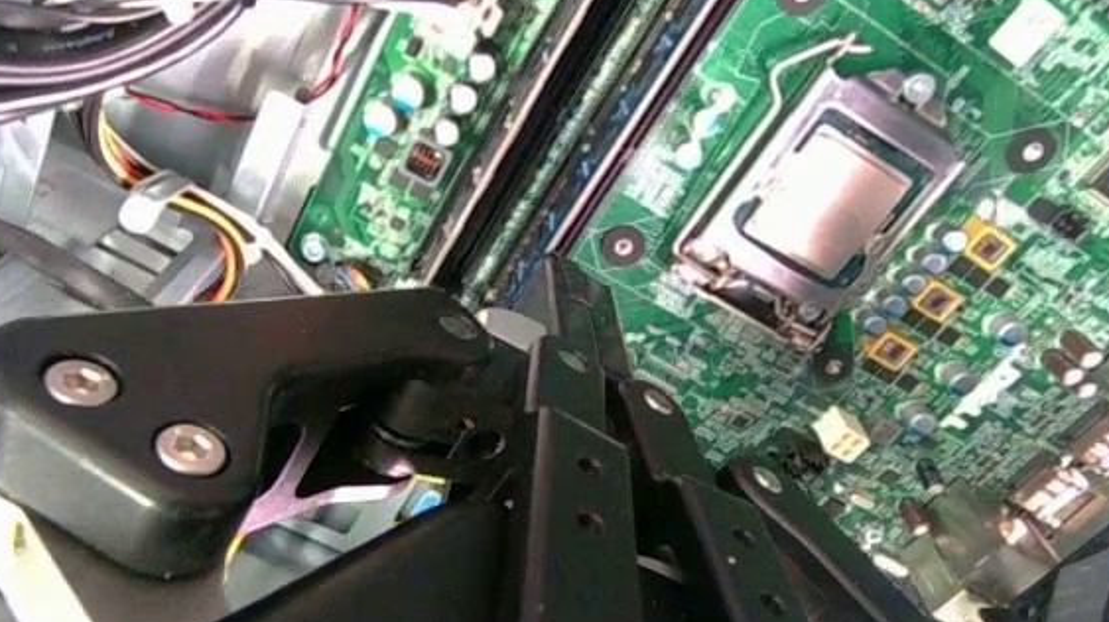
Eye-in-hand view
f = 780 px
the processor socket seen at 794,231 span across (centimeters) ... 7
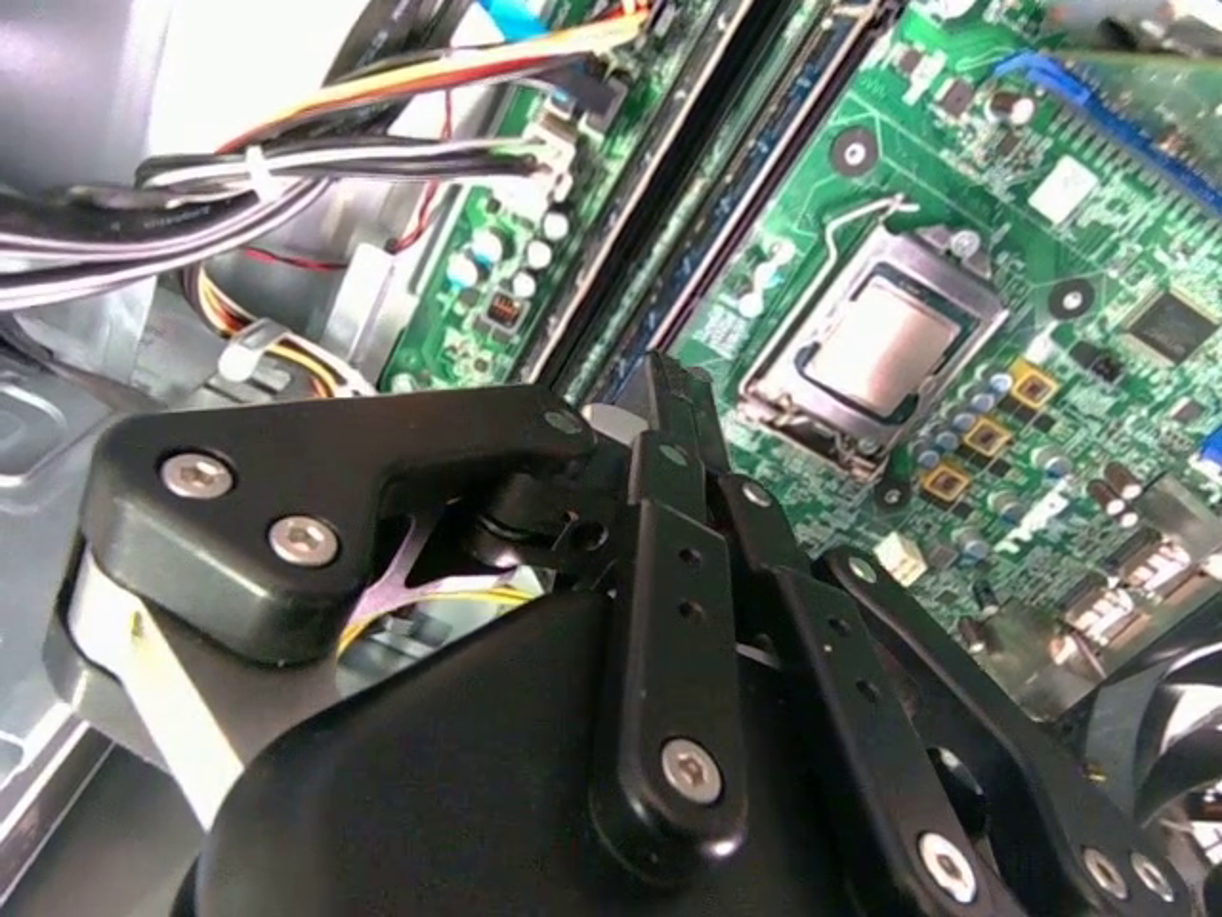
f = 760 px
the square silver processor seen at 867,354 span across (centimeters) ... 7
